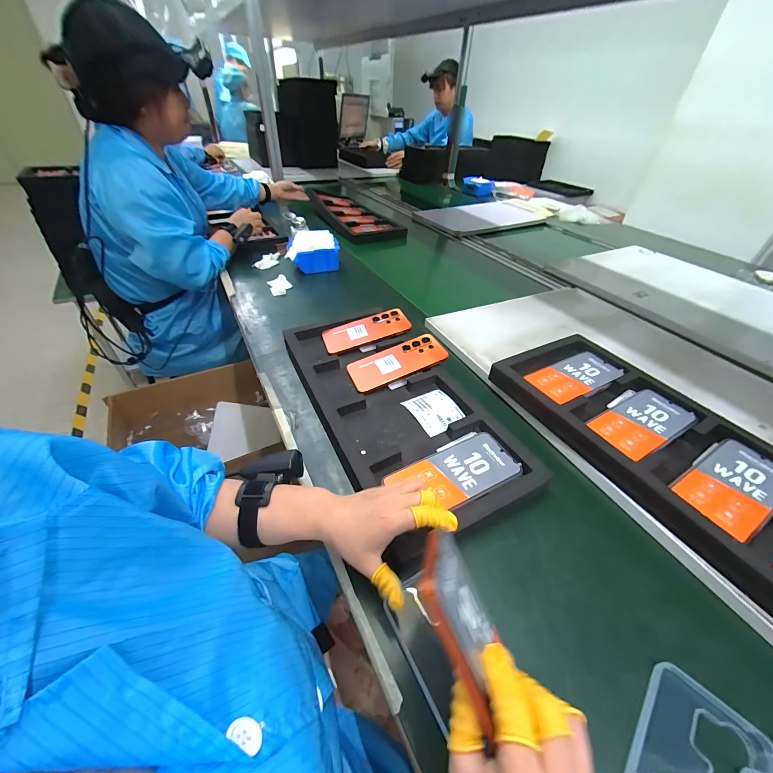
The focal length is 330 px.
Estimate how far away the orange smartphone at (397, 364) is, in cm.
59.1
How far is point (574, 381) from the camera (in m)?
0.55
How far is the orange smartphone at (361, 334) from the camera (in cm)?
66.3
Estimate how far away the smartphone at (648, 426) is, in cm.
47.7
